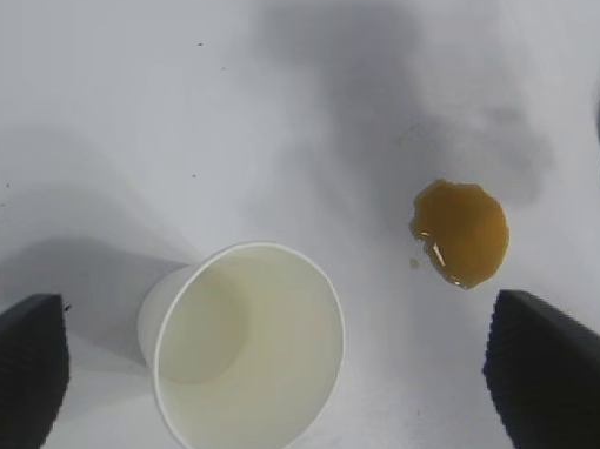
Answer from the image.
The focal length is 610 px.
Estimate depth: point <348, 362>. 12 inches.
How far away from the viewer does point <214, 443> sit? Looks like 8 inches.
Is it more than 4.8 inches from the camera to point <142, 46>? Yes.
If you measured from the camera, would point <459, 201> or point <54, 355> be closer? The closer one is point <54, 355>.
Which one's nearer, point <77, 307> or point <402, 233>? Point <77, 307> sits closer.
